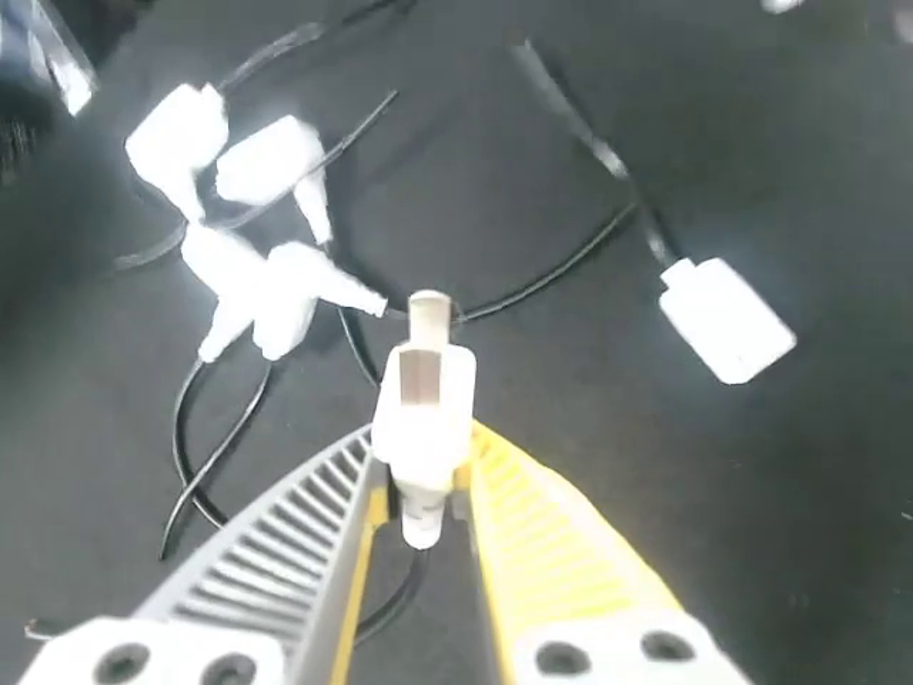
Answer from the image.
How wide is the white plug @ x=715, y=310, so I know how far to open the claw?
Options: 18mm | 10mm | 33mm
33mm
I'm curious how long the white plug @ x=715, y=310 is.
Options: 29mm | 109mm | 213mm | 56mm
56mm
Judging from the image, how far is the white connector @ x=422, y=414 from the white plug @ x=715, y=310?
Options: 203mm | 118mm | 351mm
203mm
